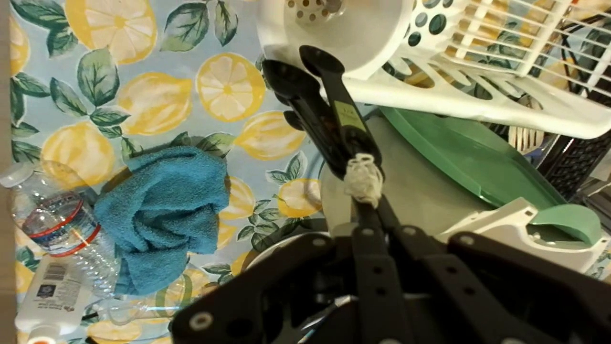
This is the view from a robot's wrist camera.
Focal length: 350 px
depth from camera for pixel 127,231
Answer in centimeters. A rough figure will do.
39 cm or so.
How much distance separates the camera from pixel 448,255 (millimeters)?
Close to 105 mm.
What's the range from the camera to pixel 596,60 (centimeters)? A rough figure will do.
Somewhere near 49 cm.
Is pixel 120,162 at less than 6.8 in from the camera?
nope
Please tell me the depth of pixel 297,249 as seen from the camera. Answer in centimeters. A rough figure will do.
It's about 12 cm away.
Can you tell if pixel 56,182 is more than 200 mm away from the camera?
yep
